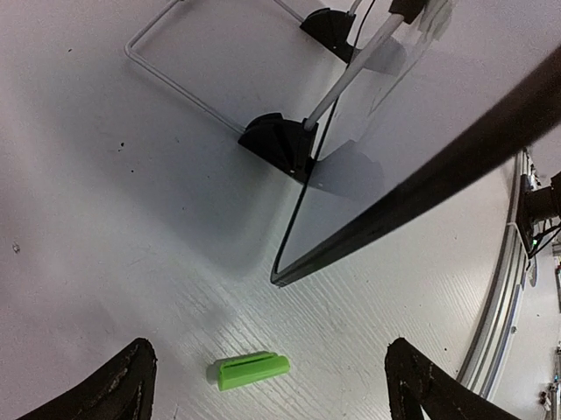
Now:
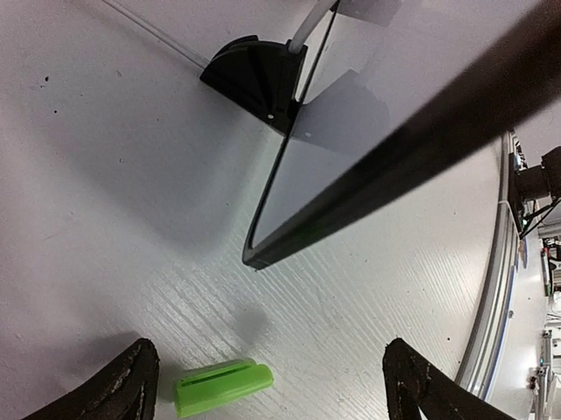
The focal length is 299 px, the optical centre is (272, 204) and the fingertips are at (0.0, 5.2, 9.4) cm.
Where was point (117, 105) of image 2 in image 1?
[178, 165]
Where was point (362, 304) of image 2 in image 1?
[363, 315]
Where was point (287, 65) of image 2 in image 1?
[303, 140]
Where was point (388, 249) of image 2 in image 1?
[388, 271]
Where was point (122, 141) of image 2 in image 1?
[183, 193]
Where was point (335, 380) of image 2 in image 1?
[339, 374]
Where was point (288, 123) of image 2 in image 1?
[306, 176]
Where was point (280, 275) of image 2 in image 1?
[298, 291]
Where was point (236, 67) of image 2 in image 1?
[265, 137]
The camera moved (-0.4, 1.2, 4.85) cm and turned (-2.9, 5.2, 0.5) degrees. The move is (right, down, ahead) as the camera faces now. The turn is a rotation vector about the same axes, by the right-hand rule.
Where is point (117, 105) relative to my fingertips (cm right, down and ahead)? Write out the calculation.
Same point in image 1: (178, 165)
Lens distortion: too large to triangulate
Estimated depth ≈ 10.9 cm
Right of the camera ≈ -6.5 cm
Down from the camera ≈ -4.2 cm
From the fingertips = (right, down, depth) - fingertips = (-6.5, -4.2, 10.9) - (0.0, 5.2, 9.4) = (-6.5, -9.4, 1.5) cm
Would the fingertips close on that exact spot? no
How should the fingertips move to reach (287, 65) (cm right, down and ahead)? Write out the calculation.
Same point in image 1: (303, 140)
Lens distortion: too large to triangulate
Estimated depth ≈ 11.4 cm
Right of the camera ≈ 0.6 cm
Down from the camera ≈ -5.8 cm
From the fingertips = (right, down, depth) - fingertips = (0.6, -5.8, 11.4) - (0.0, 5.2, 9.4) = (0.6, -11.0, 2.0) cm
Would the fingertips close on that exact spot? no
